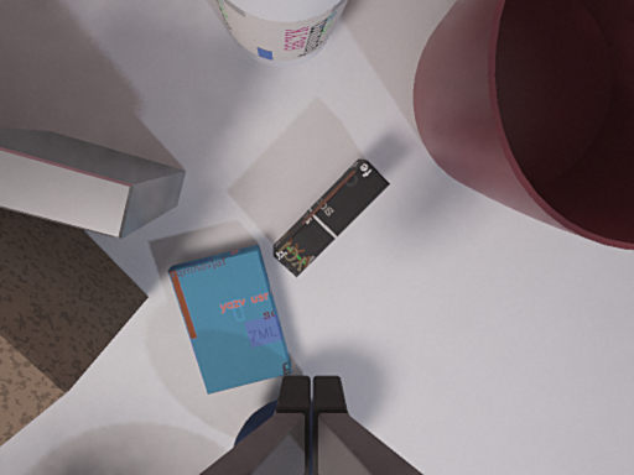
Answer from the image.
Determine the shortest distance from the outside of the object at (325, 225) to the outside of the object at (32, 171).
49 millimeters
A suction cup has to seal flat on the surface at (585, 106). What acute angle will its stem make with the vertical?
0°
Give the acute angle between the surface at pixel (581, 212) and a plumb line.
5°
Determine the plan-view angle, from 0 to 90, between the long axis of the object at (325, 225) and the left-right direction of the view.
45°
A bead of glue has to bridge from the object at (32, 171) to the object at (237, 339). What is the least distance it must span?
27 millimeters
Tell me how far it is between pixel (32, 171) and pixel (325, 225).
108 millimeters
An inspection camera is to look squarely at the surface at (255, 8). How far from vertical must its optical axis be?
89°
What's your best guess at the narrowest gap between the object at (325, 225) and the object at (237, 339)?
6 millimeters
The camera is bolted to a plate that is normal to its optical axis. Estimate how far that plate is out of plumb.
77°
